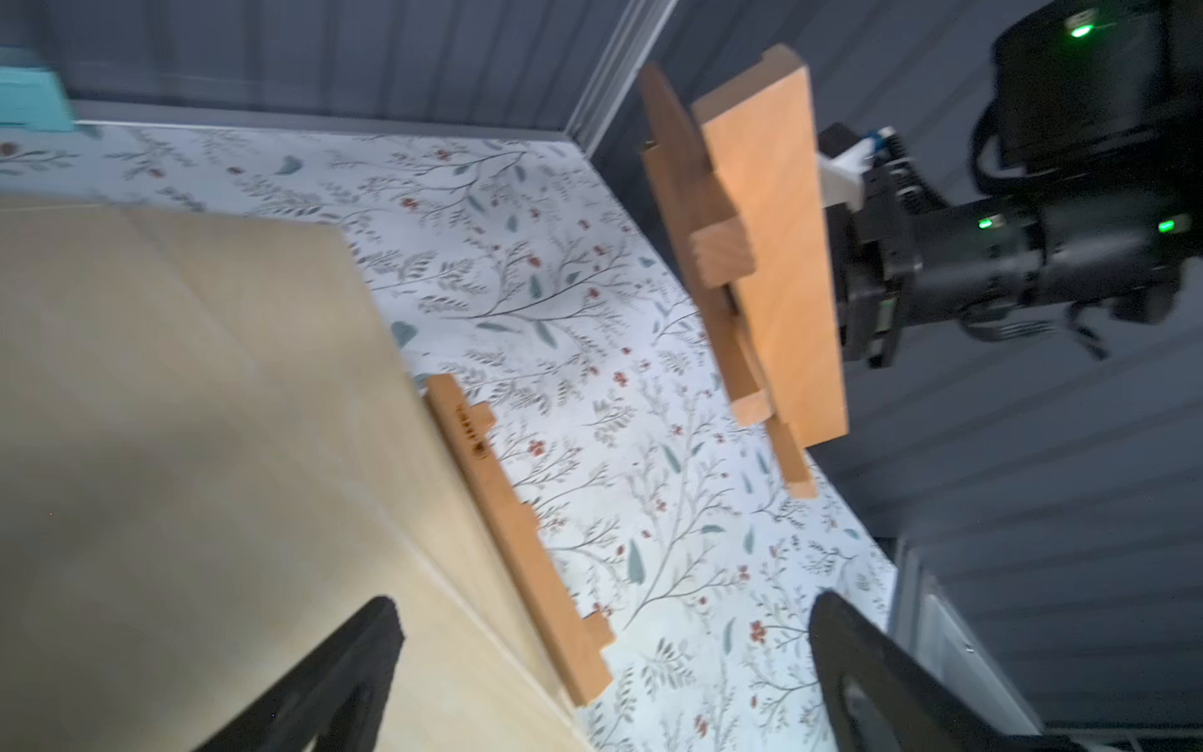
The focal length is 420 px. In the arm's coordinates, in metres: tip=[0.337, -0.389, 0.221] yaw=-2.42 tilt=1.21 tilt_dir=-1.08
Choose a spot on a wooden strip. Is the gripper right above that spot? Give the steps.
Wooden strip: at (574, 638)
Going straight down, the gripper lands at: (442, 675)
Error right in the image ≈ 0.063 m
Error up in the image ≈ 0.018 m
Image right, in the arm's axes = (cos(yaw), sin(yaw)) = (cos(-2.42), sin(-2.42)) = (-0.751, -0.661)
Image up, in the arm's axes = (-sin(yaw), cos(yaw)) = (0.661, -0.751)
Move = error right × image right + error up × image up = 0.063 × (-0.751, -0.661) + 0.018 × (0.661, -0.751) = (-0.035, -0.055) m
Goal = tip + move = (0.337, -0.389) + (-0.035, -0.055) = (0.302, -0.444) m
Length of the move = √((-0.035)² + (-0.055)²) = 0.065 m
Lined up (within 0.02 m)? 0.065 ≥ 0.02, so no
